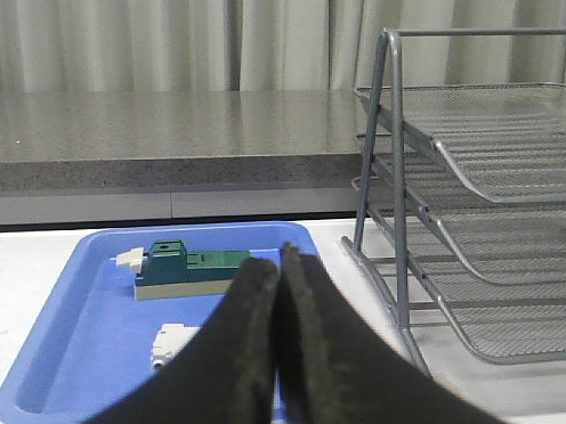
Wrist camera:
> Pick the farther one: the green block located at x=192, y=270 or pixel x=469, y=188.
green block located at x=192, y=270
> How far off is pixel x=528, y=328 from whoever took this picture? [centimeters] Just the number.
50.5
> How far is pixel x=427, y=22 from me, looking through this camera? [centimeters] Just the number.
147.9
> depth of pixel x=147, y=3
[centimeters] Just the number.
136.0
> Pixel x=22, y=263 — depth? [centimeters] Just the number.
65.0
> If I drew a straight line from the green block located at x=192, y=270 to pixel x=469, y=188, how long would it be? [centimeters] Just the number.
29.0
